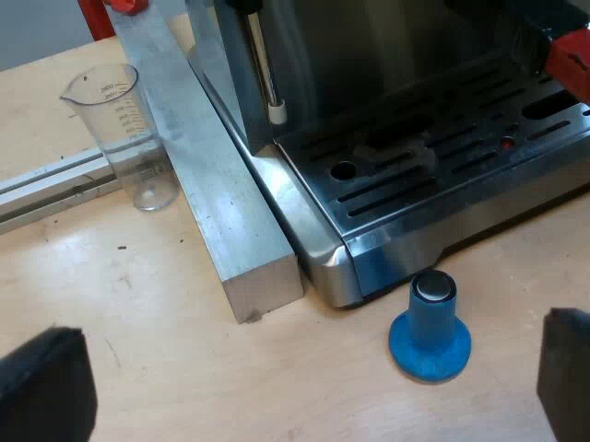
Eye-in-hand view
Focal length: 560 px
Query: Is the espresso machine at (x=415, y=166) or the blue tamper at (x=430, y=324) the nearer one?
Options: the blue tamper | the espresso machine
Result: the blue tamper
